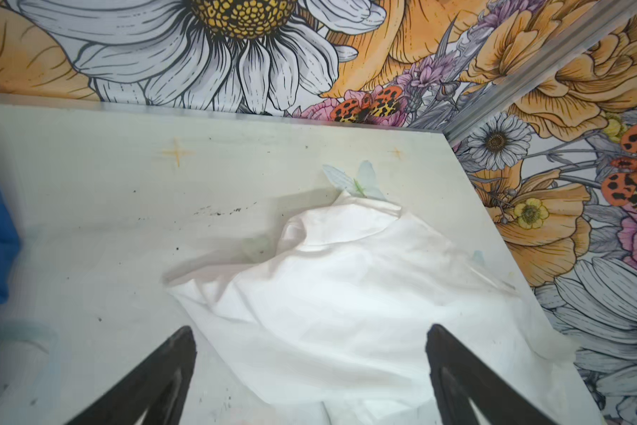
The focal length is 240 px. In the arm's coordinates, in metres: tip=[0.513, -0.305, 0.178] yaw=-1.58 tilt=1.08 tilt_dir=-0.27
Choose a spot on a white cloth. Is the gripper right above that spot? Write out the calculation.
White cloth: pixel (317, 322)
Going straight down, the gripper lands at: (236, 355)
Offset right in the image ≈ 0.082 m
Offset up in the image ≈ 0.029 m
Image right, in the arm's axes = (cos(yaw), sin(yaw)) = (cos(-1.58), sin(-1.58)) = (-0.009, -1.000)
Image up, in the arm's axes = (-sin(yaw), cos(yaw)) = (1.000, -0.009)
Move = offset right · image right + offset up · image up = 0.082 · (-0.009, -1.000) + 0.029 · (1.000, -0.009) = (0.028, -0.082) m
Goal = tip + move = (0.513, -0.305) + (0.028, -0.082) = (0.541, -0.387) m
Distance to move = √(0.028² + (-0.082)²) = 0.087 m
Lined up (within 0.02 m)? 0.087 ≥ 0.02, so no
